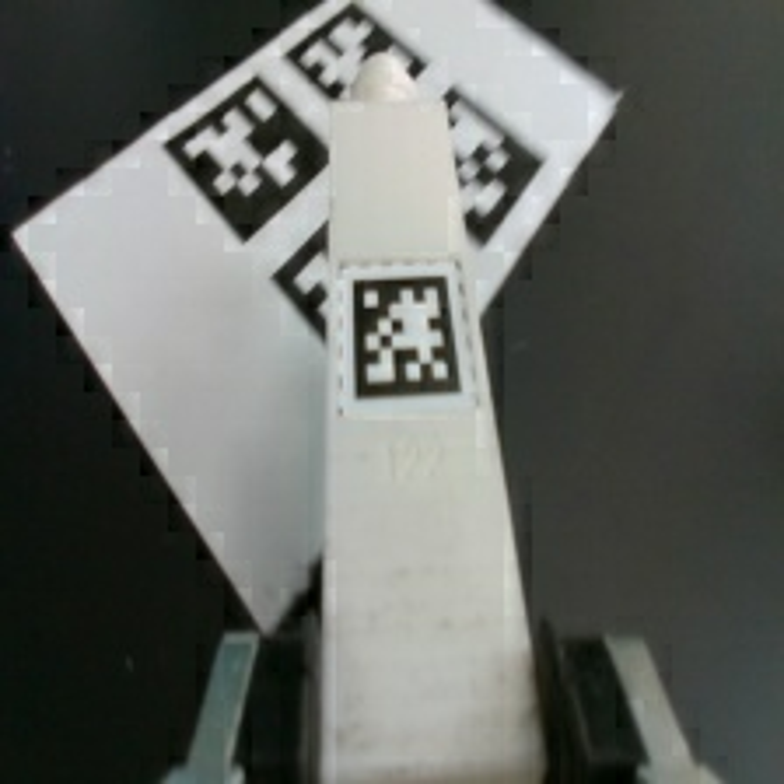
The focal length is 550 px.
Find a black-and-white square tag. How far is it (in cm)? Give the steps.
Position in the image: (250, 152)
Opposite edges: (211, 109), (289, 200)
Apparent size = sqrt((289 - 211)^2 + (200 - 109)^2) = 120 px
Physical size: about 4.6 cm
Depth = focal length * physical size / apparent size = 550 * 4.6 / 120 = 21.1 cm
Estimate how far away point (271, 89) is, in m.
0.238
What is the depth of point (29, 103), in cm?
22.1
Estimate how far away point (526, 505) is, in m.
0.161
